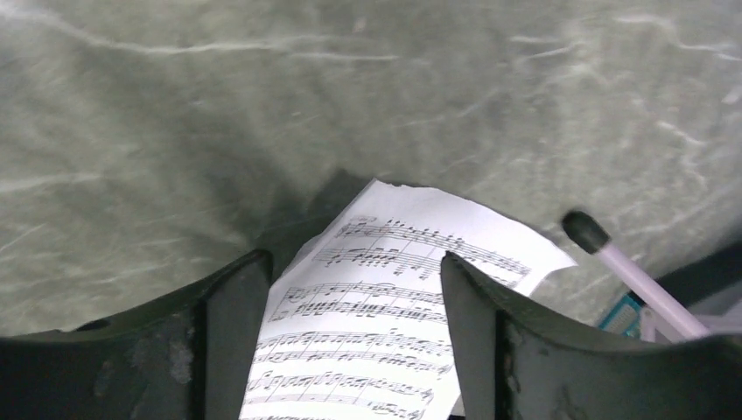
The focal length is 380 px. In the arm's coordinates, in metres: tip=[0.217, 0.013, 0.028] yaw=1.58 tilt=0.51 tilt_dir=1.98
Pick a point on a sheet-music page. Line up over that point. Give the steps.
Sheet-music page: at (353, 360)
Going straight down, the gripper lands at: (334, 225)
Offset right in the image: about 0.006 m
Offset up in the image: about -0.120 m
Image right, in the arm's axes = (cos(yaw), sin(yaw)) = (cos(1.58), sin(1.58)) = (-0.009, 1.000)
Image up, in the arm's axes = (-sin(yaw), cos(yaw)) = (-1.000, -0.009)
Move = offset right * image right + offset up * image up = 0.006 * (-0.009, 1.000) + (-0.120) * (-1.000, -0.009) = (0.120, 0.007) m
Goal = tip + move = (0.217, 0.013) + (0.120, 0.007) = (0.337, 0.020) m
Distance to move = sqrt(0.120^2 + 0.007^2) = 0.120 m
Lined up already (within 0.02 m)? 0.120 >= 0.02, so no
